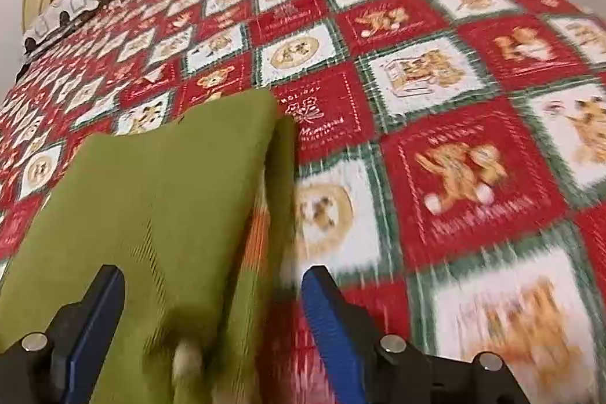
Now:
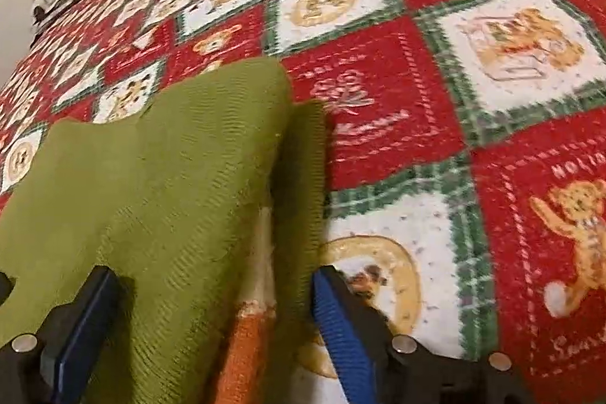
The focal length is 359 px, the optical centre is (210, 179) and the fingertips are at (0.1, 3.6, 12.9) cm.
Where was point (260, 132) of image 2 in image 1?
[259, 142]
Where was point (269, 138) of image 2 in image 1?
[264, 144]
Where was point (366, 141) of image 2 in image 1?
[318, 137]
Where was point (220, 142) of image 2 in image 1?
[231, 149]
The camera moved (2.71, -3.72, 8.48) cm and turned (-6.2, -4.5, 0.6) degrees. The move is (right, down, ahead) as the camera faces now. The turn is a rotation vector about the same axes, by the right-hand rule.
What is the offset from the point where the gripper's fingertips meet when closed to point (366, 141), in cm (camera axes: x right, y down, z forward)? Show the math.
Same point in image 1: (318, 137)
Lens distortion: small
Corrected for the turn = (318, 137) rotated by (6.2, 4.5, -0.6) degrees = (351, 94)
Parallax in y = 94 − 141 = -47 px
Pixels from centre = 94 − 179 = -85 px
Depth = (focal length × move down − pixels from centre × move ahead) / parallax = (359 × (-3.72) − (-85) × 8.48) / (-47) = (-1335.48 − (-720.8)) / (-47) = -614.68 / (-47) = 13.1 cm
Right of the camera ≈ 6.2 cm
Down from the camera ≈ -1.5 cm
Offset = (right, down, depth) − fingertips = (6.2, -1.5, 13.1) − (0.1, 3.6, 12.9) = (6.1, -5.1, 0.2) cm
Would the fingertips close on that exact spot? no
